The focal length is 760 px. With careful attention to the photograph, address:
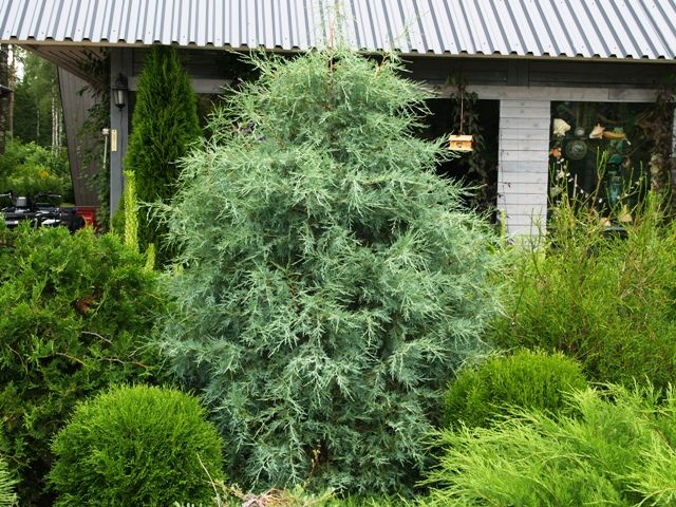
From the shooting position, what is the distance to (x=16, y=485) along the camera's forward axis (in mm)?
3311

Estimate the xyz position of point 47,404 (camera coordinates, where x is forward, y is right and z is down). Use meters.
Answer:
(3.28, -1.26, 0.65)

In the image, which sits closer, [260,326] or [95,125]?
[260,326]

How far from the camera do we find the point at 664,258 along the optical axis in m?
4.30

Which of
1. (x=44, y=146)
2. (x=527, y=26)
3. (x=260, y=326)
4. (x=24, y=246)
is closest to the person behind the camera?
(x=260, y=326)

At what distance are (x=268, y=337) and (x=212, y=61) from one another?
21.6ft

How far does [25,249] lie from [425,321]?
2002 millimetres

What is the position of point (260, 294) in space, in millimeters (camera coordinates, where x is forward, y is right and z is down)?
(3178, -327, 171)

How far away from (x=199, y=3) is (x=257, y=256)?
20.6 ft

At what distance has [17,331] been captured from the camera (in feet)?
11.0

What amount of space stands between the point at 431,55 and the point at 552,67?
1.92 meters

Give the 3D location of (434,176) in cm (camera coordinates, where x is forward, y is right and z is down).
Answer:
(358, 46, -36)

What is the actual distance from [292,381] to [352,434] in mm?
382

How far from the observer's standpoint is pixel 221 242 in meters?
3.35

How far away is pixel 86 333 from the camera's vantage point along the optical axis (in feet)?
11.5

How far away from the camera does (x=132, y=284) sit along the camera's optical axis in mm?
3762

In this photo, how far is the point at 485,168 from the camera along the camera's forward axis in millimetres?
9422

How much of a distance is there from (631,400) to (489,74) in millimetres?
7029

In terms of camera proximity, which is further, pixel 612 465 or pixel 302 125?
pixel 302 125

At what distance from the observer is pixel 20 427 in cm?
325

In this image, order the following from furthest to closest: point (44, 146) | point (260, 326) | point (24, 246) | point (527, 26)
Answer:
1. point (44, 146)
2. point (527, 26)
3. point (24, 246)
4. point (260, 326)

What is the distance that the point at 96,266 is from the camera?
3.68 meters

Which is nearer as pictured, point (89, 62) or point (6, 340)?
point (6, 340)
